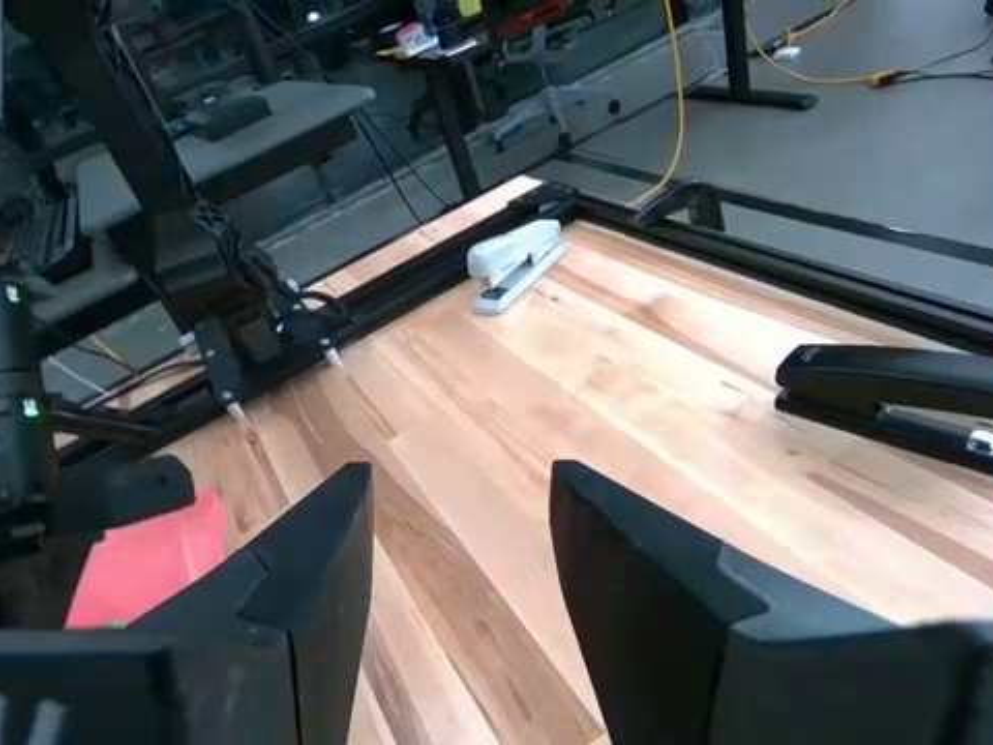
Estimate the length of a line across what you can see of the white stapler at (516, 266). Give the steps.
True size: about 5.7 cm
Endpoints: (493, 241), (532, 283)
Size in pixels = sqrt((532 - 493)^2 + (283 - 241)^2) = 57 px
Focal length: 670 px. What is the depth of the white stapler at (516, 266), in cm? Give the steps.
Depth = focal length * true size / size in pixels = 670 * 5.7 / 57 = 67.0 cm
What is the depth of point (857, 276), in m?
0.473
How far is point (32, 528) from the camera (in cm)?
28.4
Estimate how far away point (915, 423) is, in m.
0.367
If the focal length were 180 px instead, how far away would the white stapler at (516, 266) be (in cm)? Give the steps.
Depth = focal length * true size / size in pixels = 180 * 5.7 / 57 = 18.0 cm
